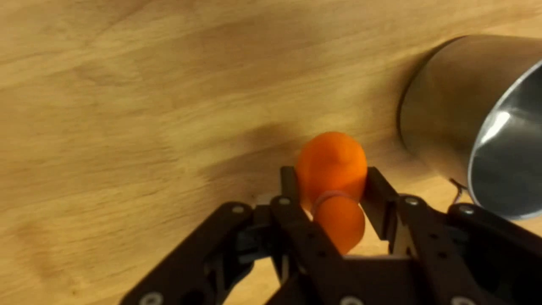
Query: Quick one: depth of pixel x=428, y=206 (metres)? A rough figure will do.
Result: Pixel x=428, y=206 sits about 0.12 metres away.
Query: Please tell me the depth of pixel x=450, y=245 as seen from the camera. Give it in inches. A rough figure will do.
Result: I'd say 4 inches.
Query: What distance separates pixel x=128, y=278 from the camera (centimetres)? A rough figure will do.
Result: It's about 22 centimetres away.
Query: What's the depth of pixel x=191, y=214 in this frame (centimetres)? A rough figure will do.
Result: It's about 21 centimetres away.
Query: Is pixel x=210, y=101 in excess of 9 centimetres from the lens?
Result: yes
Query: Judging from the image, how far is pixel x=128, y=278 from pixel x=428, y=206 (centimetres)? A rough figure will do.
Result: 20 centimetres
